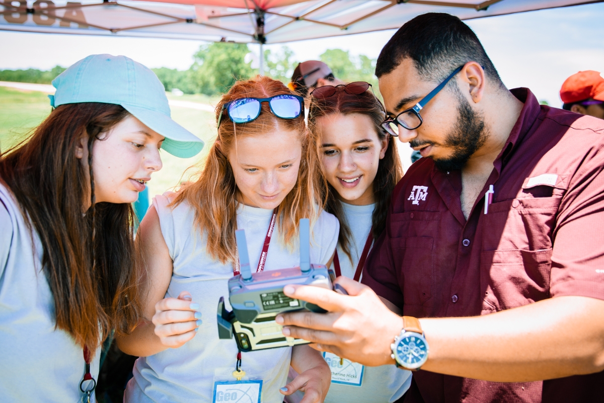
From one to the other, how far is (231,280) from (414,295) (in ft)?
3.33

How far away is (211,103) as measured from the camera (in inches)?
95.6

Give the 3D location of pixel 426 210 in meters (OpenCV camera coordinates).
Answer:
(0.63, 0.05, 2.09)

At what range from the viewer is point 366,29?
4.68m

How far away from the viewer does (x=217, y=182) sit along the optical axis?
7.20 ft

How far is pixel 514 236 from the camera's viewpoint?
5.56ft

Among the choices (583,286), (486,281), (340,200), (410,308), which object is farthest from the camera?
(340,200)

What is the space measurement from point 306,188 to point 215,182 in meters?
0.50

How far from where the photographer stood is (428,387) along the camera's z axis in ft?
6.32

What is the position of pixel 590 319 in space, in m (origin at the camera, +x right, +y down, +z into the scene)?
(0.94, 0.38, 1.34)

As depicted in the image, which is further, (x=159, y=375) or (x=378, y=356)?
(x=159, y=375)

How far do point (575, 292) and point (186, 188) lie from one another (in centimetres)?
179

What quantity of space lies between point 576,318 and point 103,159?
1764 mm

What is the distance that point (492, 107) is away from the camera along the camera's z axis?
6.79ft

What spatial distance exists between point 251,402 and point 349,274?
0.93 meters

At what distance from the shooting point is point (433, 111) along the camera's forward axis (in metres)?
2.07

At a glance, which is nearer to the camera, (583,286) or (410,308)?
(583,286)

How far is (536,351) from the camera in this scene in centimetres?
136

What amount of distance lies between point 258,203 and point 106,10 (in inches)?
150

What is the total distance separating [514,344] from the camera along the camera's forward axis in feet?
4.49

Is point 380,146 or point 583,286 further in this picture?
point 380,146

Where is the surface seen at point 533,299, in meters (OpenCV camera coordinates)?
(0.91, 0.39, 1.62)

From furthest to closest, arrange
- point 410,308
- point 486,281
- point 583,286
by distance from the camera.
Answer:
point 410,308 > point 486,281 > point 583,286
